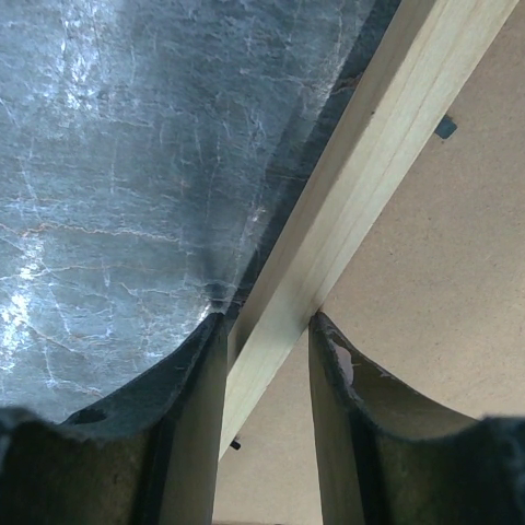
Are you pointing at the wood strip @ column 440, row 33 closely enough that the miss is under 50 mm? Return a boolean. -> false
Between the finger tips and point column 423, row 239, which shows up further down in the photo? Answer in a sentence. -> In the photo, the finger tips appear further down.
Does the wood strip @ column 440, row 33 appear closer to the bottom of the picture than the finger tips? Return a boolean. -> False.
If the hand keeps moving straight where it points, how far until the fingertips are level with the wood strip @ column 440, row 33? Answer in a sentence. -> Measured along the approach axis, the fingertips are short of the wood strip @ column 440, row 33 by 1.3 cm.
